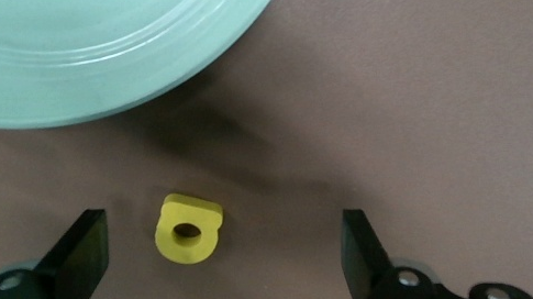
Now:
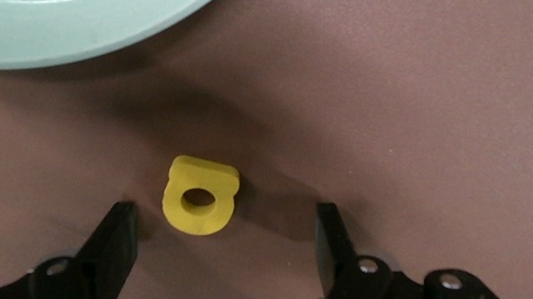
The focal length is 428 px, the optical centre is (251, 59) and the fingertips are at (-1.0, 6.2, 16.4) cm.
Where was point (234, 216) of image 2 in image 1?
[218, 246]
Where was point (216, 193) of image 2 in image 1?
[202, 227]
